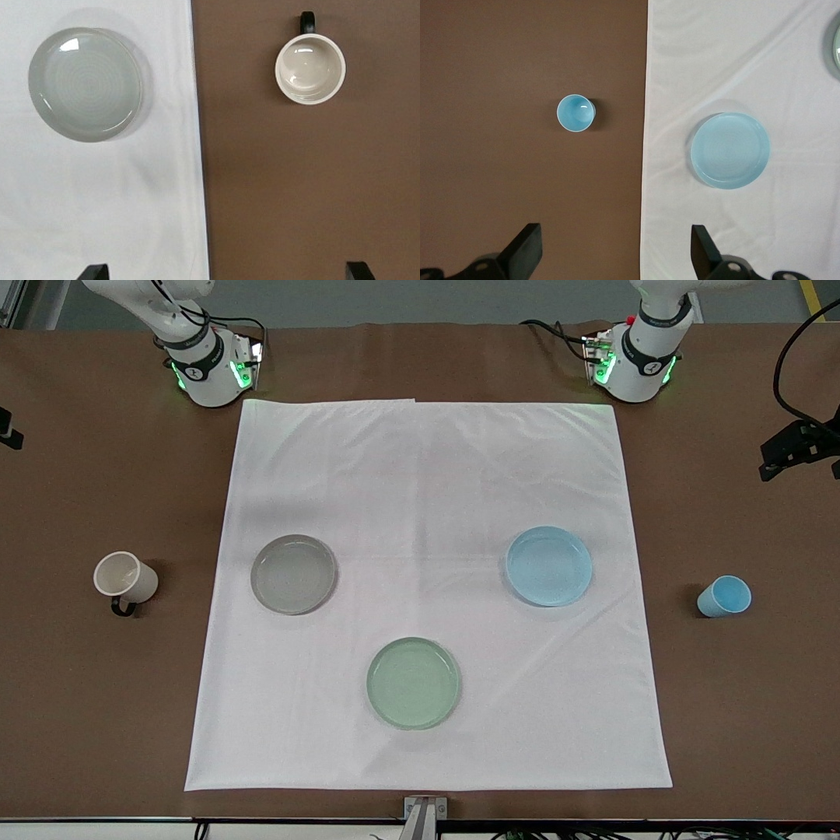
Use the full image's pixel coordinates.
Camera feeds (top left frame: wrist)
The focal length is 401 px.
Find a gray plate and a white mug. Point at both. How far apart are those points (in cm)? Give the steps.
Gray plate: pixel (86, 84), depth ~ 63.9 cm
White mug: pixel (311, 69), depth ~ 61.4 cm
Difference across the image ~ 35.7 cm
Depth difference = 63.9 - 61.4 = 2.5 cm
Straight-line distance = sqrt(difference across the image**2 + depth difference**2) = sqrt(35.7**2 + 2.5**2) = 35.8 cm
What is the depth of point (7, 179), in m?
0.688
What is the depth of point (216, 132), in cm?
65.2
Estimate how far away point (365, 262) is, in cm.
68.7
